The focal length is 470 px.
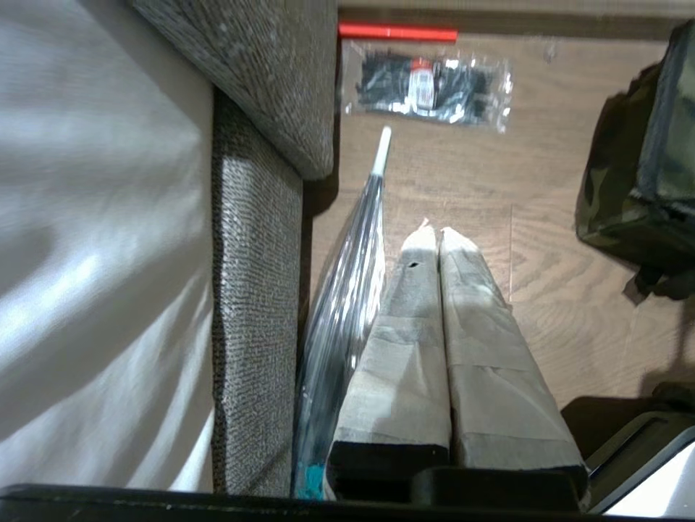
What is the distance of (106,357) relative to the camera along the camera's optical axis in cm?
20.2

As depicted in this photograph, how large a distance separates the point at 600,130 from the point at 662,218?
0.658 feet

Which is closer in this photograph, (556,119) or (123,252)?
(123,252)

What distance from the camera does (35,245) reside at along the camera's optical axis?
0.538ft

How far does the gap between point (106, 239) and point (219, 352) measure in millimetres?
144

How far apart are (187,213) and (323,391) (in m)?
0.351

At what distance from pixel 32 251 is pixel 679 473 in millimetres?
427

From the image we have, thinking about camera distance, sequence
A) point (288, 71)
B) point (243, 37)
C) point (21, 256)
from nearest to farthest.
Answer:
point (21, 256) < point (243, 37) < point (288, 71)

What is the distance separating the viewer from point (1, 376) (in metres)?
0.148

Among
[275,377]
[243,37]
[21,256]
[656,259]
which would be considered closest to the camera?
[21,256]

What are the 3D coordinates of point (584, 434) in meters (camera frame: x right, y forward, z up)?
(0.309, 0.582, -0.227)

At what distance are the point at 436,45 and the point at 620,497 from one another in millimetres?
577

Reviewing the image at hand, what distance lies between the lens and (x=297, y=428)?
55.7 cm

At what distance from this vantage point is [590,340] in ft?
1.931

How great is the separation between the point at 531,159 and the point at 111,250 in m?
0.561

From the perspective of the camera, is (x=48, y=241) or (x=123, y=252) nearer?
(x=48, y=241)

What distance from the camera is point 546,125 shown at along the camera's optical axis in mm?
623

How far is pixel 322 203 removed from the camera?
646 mm

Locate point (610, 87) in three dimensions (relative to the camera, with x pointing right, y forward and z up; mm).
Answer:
(363, 618, 240)

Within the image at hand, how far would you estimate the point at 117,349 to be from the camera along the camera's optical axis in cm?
20.8

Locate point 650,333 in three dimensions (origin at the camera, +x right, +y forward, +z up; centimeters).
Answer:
(39.9, 58.1, -9.6)

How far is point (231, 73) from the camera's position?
10.27 inches

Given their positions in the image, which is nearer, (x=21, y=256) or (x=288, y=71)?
(x=21, y=256)
